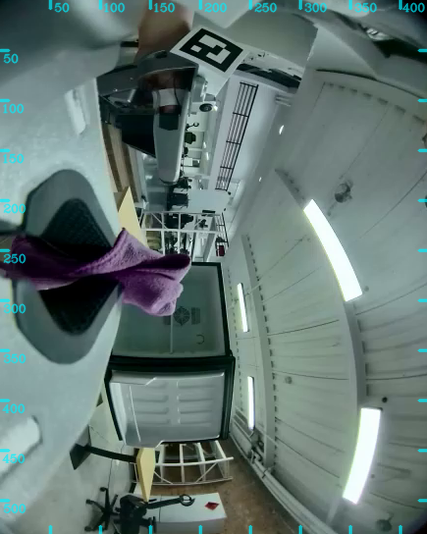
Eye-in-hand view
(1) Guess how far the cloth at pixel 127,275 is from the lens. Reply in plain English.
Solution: The cloth at pixel 127,275 lies at roughly 0.09 meters from the camera.
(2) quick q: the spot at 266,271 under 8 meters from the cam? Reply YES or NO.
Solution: YES
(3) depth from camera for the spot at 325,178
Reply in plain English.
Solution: The distance from the camera to the spot at 325,178 is 1.61 meters.
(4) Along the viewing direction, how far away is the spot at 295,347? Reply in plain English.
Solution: The spot at 295,347 sits 2.07 meters from the camera.
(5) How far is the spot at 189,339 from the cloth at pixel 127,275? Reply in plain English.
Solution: The distance separating the spot at 189,339 and the cloth at pixel 127,275 is roughly 0.68 meters.
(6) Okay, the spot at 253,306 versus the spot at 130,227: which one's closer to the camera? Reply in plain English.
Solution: Between the spot at 130,227 and the spot at 253,306, the nearer to the camera turns out to be the spot at 130,227.
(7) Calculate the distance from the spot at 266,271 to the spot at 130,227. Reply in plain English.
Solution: Measured point to point, the spot at 266,271 and the spot at 130,227 are 2.83 meters apart.
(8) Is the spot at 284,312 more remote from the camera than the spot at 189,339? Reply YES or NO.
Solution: YES
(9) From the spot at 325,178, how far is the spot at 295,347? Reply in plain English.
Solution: A string stretched from the spot at 325,178 to the spot at 295,347 would measure 2.49 meters.
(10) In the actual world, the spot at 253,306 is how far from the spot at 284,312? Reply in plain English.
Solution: The spot at 253,306 and the spot at 284,312 are 0.86 meters apart.
